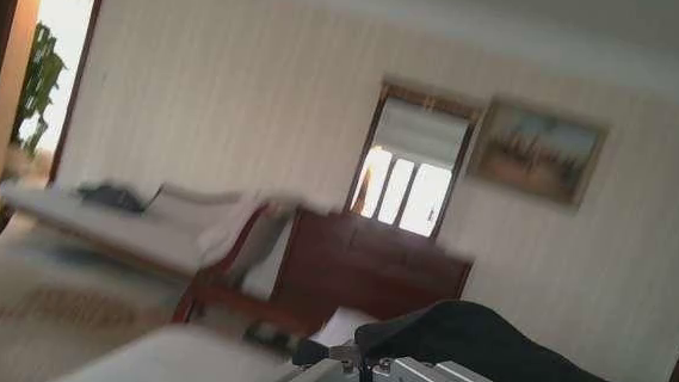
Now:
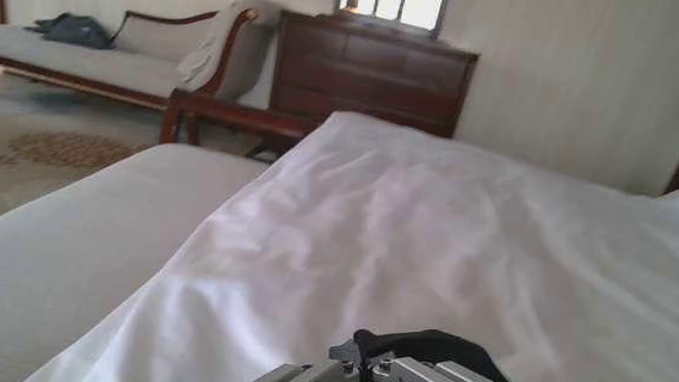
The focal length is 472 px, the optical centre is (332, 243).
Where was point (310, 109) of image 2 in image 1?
[314, 291]
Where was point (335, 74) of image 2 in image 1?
[341, 263]
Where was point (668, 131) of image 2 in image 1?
[655, 345]
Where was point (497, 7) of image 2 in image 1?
[490, 219]
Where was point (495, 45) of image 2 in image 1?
[489, 250]
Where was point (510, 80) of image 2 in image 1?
[502, 282]
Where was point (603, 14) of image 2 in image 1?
[584, 235]
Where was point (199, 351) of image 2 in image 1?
out of view
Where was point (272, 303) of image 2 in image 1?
out of view
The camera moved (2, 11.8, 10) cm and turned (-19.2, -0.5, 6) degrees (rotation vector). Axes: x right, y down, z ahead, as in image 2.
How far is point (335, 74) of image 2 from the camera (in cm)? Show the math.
In image 1: (341, 263)
Lens distortion: small
With the camera's turn undone = (341, 263) rotated by (19.2, 0.5, -6) degrees = (339, 100)
Shift in y = 100 - 74 = 26 px
Pixels from centre = 100 - 243 = -143 px
Depth = (focal length · move down - pixels from centre · move ahead) / shift = (472 · 11.8 - (-143) · 10) / 26 = (5569.6 - (-1430)) / 26 = 6999.6 / 26 = 269.2 cm
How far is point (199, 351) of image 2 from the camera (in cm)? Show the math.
In image 1: out of view, so can't triangulate
Estimated depth ≈ 37.0 cm
